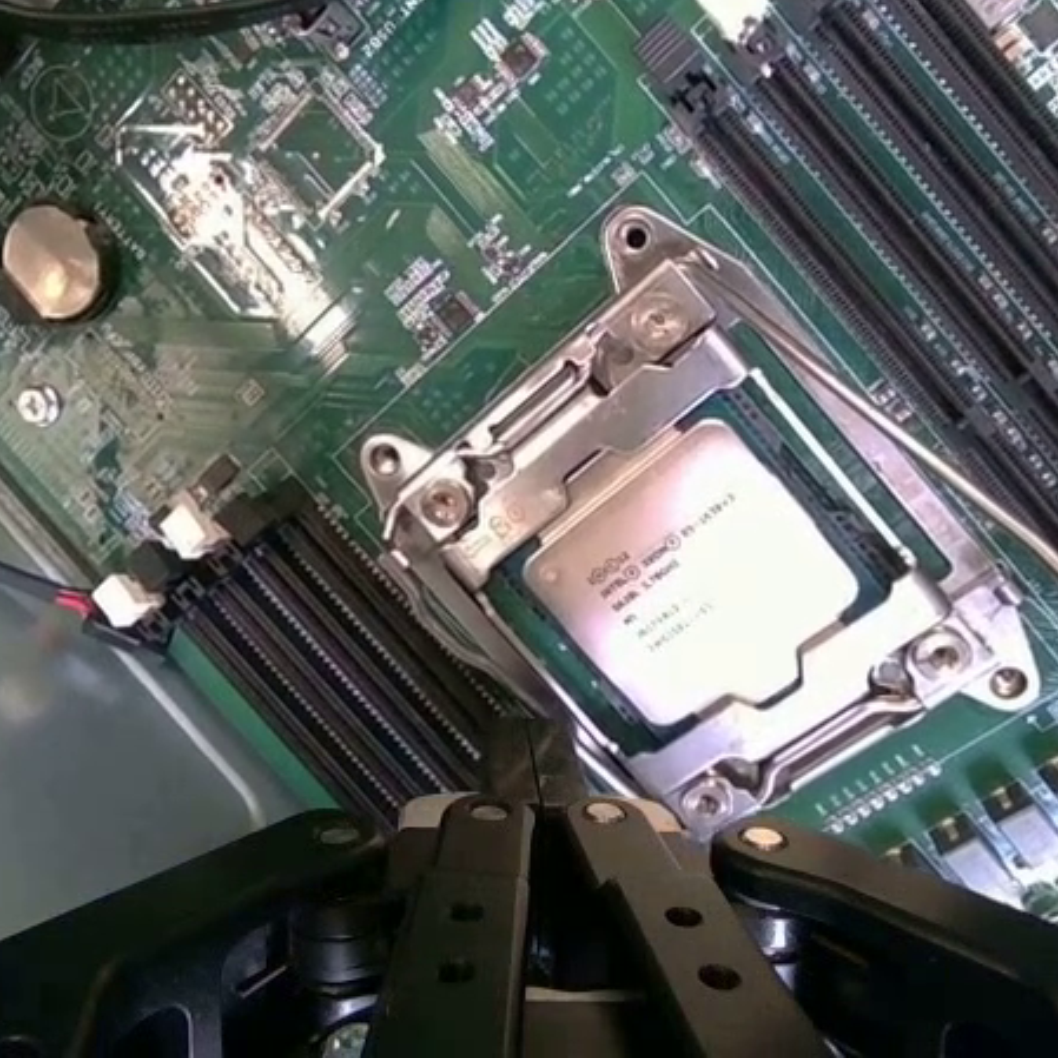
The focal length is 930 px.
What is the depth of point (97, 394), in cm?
17.7
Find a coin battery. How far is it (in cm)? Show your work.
Pixel: (57, 265)
Opposite edges: (57, 206), (57, 321)
Size in the image = 321 − 206 = 115 px
Actual size ≈ 2.0 cm
Depth = focal length × actual size ÷ size in the image = 930 × 2.0 ÷ 115 = 16.2 cm
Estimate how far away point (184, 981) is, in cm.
8.4
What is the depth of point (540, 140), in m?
0.147
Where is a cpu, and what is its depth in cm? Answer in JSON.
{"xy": [719, 566], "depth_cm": 15.0}
